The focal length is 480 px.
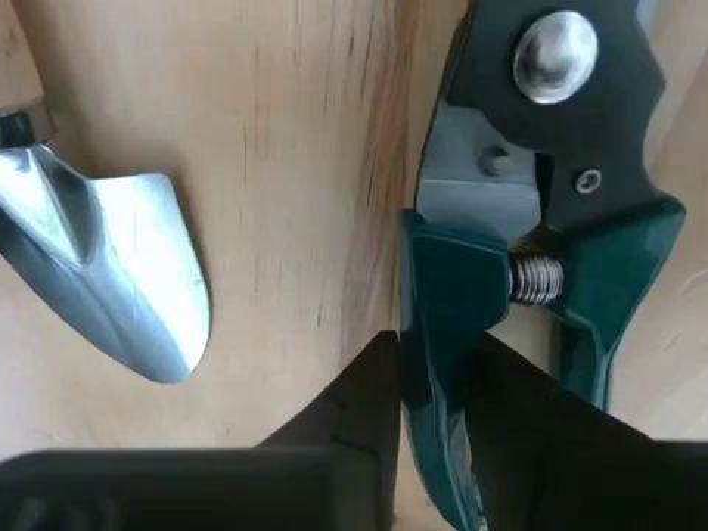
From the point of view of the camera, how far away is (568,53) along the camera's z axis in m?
0.07

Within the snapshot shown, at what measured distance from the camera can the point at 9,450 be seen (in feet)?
0.56

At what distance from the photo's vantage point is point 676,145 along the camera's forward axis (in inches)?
3.19

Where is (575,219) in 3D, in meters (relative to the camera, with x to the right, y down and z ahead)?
(0.040, -0.008, 0.082)

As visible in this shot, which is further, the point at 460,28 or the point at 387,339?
the point at 387,339

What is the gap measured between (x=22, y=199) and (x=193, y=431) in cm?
8.8

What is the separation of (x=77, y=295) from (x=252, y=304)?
40mm

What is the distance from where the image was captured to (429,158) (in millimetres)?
76

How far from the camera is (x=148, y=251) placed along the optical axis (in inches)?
4.06

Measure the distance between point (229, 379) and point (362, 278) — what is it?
0.176 feet

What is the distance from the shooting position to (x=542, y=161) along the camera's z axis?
0.250ft

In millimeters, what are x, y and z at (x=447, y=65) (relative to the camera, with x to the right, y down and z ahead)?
(14, -30, 71)

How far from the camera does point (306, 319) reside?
4.61 inches

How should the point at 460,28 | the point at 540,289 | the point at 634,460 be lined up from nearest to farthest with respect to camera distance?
the point at 634,460 < the point at 460,28 < the point at 540,289

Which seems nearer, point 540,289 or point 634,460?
point 634,460

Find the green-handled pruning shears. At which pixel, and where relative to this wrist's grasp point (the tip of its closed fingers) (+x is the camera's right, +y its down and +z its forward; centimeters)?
(537, 192), offset (1.3, -3.2, -2.9)

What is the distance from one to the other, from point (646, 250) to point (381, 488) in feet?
0.20

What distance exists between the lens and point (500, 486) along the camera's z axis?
0.250 ft
